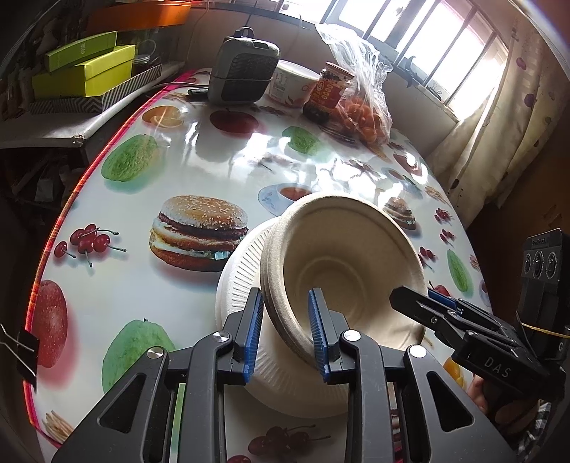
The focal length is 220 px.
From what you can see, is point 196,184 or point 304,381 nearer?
point 304,381

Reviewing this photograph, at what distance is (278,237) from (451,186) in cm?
72.7

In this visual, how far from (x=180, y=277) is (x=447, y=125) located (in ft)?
3.297

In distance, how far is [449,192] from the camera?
561 mm

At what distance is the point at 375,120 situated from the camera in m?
0.424

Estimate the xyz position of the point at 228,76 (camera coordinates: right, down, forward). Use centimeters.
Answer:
(-8.8, -26.0, 27.0)

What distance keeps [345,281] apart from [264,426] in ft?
0.456

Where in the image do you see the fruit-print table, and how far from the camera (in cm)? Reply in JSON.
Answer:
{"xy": [124, 220], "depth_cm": 16.7}

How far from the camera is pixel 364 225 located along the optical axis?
17.1 cm

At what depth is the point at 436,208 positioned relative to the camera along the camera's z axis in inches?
16.33

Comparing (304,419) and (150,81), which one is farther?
(150,81)

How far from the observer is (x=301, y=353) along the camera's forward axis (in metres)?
0.099

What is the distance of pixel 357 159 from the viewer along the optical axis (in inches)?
14.99

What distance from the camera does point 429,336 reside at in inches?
8.54

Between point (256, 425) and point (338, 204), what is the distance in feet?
0.595

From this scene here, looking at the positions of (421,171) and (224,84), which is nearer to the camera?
(224,84)

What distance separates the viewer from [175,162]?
8.86 inches

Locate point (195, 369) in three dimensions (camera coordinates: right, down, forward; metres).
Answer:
(-0.030, 0.044, 0.059)
